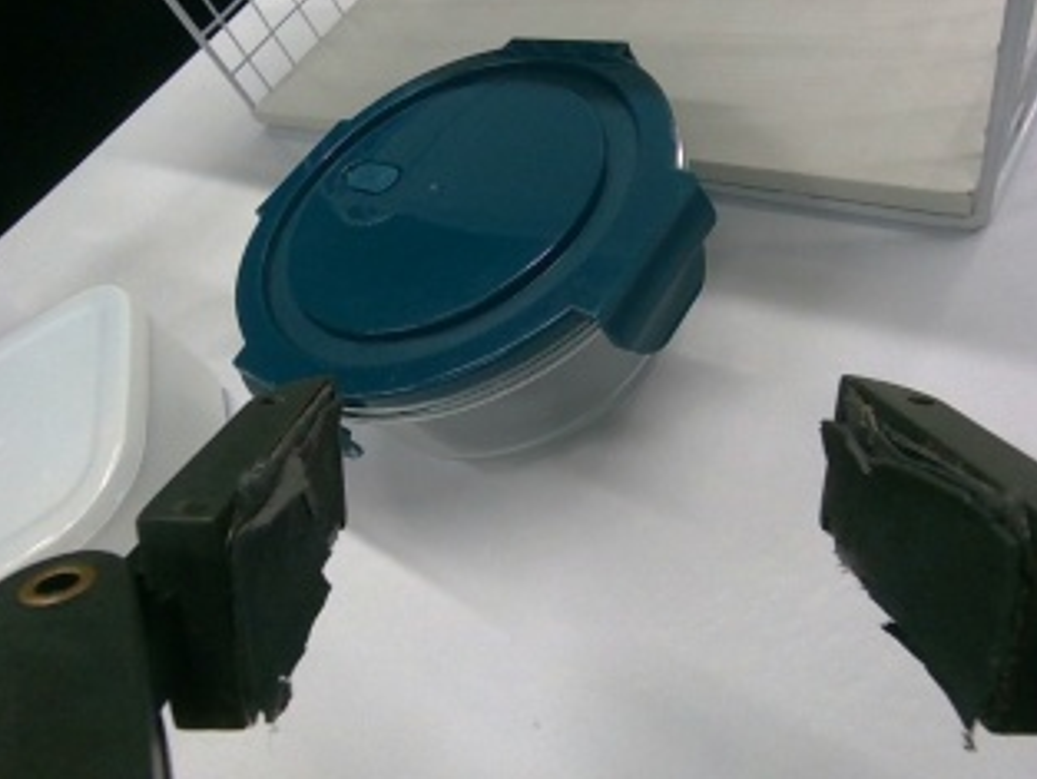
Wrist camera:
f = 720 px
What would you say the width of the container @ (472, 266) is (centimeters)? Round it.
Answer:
14
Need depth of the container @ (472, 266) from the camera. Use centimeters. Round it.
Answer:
20
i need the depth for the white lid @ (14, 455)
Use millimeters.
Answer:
239
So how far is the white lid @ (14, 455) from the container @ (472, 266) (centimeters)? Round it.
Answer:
17
